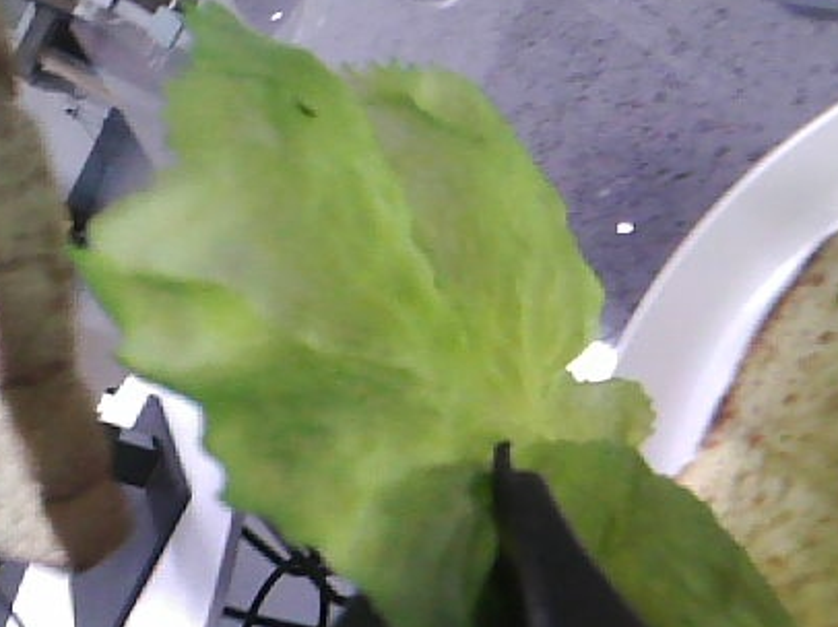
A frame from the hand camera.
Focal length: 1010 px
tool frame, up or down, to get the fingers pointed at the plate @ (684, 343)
Down
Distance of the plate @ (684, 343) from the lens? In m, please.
0.246 meters
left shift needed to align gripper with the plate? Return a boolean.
False
